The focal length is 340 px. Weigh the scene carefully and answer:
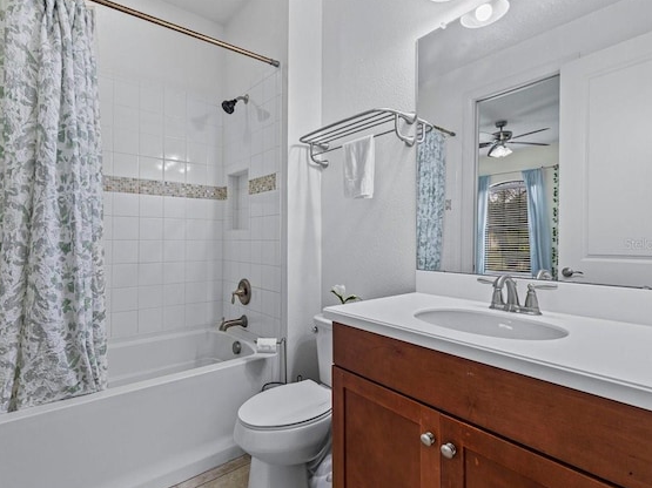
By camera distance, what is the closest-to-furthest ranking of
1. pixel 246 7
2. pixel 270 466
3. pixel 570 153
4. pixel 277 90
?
1. pixel 570 153
2. pixel 270 466
3. pixel 277 90
4. pixel 246 7

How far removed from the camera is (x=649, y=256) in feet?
3.13

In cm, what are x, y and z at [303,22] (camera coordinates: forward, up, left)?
(198, 131, 14)

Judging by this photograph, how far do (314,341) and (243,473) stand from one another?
2.44 feet

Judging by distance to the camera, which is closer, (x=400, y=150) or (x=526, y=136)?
(x=526, y=136)

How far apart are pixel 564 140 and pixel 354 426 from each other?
3.57 feet

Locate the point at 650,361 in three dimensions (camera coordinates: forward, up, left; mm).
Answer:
(658, -218, -597)

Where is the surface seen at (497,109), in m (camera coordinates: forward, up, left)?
(1.26, 0.49, -0.62)

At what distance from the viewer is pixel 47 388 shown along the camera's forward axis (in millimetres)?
1289

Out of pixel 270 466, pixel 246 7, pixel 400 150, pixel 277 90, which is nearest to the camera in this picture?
pixel 270 466

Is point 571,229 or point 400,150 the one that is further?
point 400,150

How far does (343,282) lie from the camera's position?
6.19 feet

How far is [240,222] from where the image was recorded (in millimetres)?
2605

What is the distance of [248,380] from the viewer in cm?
176

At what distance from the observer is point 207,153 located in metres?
2.59

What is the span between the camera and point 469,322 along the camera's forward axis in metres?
1.13

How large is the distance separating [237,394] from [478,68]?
183 centimetres

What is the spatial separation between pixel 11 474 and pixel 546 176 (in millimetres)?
2103

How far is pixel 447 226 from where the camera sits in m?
1.42

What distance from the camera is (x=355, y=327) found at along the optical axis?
3.34 ft

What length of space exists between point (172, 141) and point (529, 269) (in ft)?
7.70

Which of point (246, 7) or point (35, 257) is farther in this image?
point (246, 7)

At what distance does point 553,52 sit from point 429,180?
57cm
